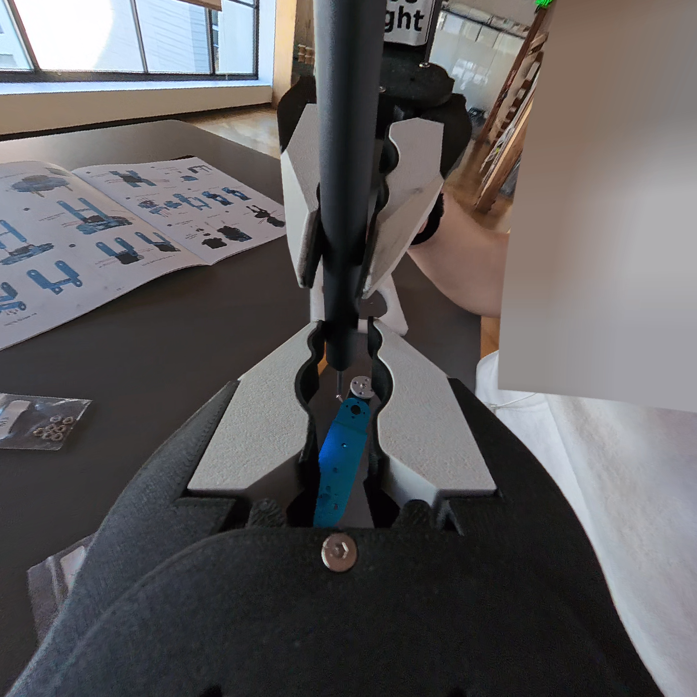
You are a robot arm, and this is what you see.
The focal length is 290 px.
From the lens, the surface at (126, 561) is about 5.3 centimeters away.
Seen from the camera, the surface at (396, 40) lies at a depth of 16.0 centimeters.
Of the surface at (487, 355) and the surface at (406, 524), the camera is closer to the surface at (406, 524).
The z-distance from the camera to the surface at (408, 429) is 7.7 centimeters.
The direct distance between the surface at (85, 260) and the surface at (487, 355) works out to 47.0 centimeters.
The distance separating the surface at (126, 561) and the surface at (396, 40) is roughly 24.3 centimeters.
